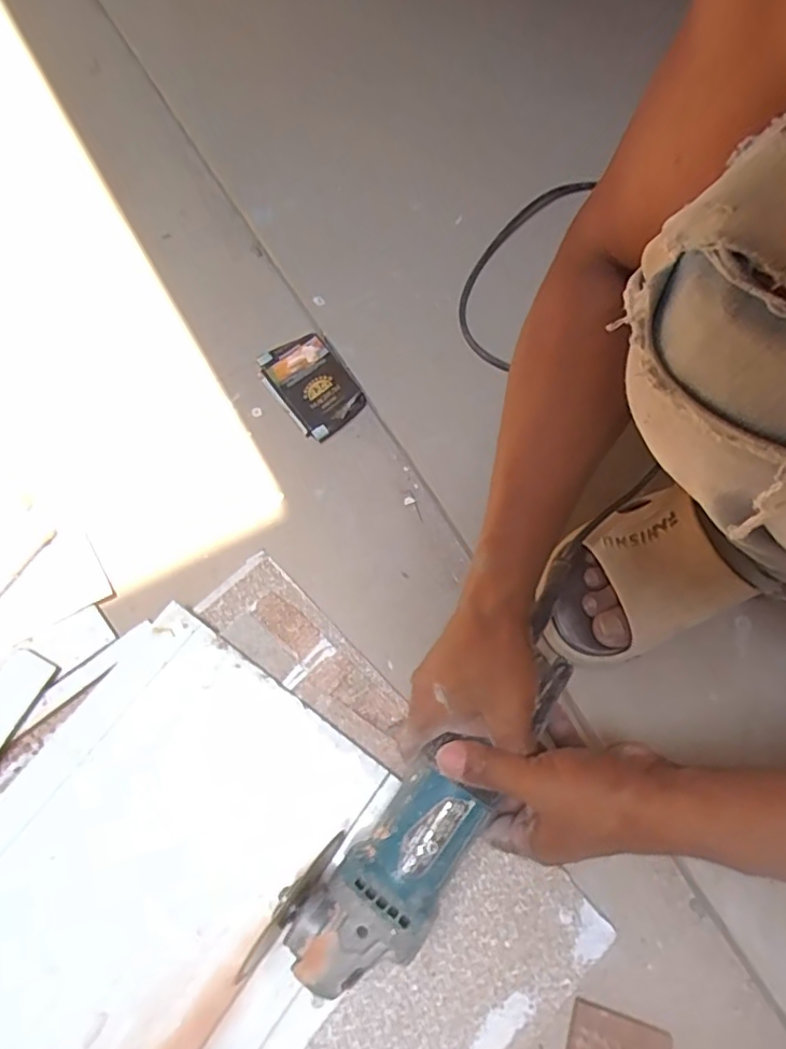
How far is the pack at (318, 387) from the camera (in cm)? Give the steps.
Edges: (280, 346), (343, 427)
Real span ≈ 10.0 cm
Apparent span = sqrt((343 - 280)^2 + (427 - 346)^2) = 103 px
Focal length ≈ 620 px
Depth = focal length * real span / apparent span = 620 * 10.0 / 103 = 60.2 cm
